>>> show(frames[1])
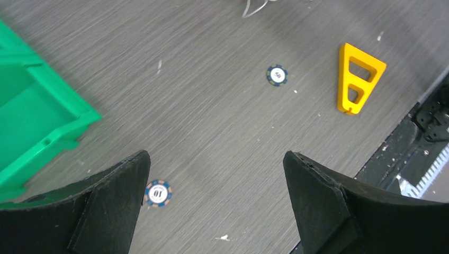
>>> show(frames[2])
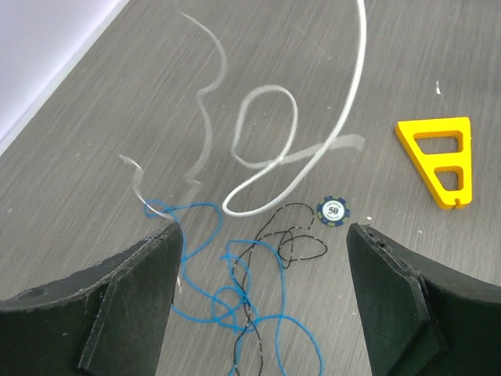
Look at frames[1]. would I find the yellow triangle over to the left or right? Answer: right
